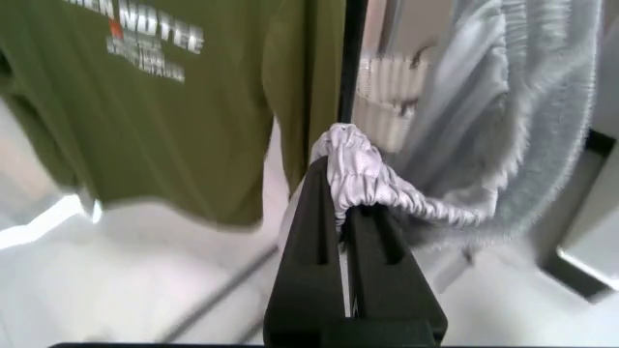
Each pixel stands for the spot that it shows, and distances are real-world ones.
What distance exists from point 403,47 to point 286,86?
138.2 cm

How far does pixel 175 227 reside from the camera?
1054 millimetres

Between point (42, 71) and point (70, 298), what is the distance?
2.527 feet

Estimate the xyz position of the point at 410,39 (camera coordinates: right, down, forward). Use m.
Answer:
(0.488, -0.645, 1.478)

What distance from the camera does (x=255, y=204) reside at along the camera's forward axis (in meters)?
0.497

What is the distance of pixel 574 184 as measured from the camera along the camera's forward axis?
1201 millimetres

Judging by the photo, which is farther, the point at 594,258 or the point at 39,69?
the point at 594,258

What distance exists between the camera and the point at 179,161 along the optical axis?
44.1cm

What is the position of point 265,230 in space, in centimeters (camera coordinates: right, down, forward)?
(-13.7, 18.2, 104.4)

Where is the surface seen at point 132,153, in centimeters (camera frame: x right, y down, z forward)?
(-26.4, -3.4, 47.6)

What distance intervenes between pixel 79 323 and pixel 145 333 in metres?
0.187

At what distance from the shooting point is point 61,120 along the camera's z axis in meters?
0.442

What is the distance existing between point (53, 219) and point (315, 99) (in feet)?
3.805

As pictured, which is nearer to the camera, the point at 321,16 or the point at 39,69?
the point at 321,16

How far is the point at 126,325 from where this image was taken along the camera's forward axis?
0.843m

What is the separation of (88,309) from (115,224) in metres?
0.284

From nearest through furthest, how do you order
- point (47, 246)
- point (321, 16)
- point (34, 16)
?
1. point (321, 16)
2. point (34, 16)
3. point (47, 246)

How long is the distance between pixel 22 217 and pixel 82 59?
97.8 centimetres

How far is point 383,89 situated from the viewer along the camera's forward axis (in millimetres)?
1060

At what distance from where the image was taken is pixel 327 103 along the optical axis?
346mm

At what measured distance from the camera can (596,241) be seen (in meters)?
0.833

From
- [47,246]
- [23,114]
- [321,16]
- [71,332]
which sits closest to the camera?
[321,16]
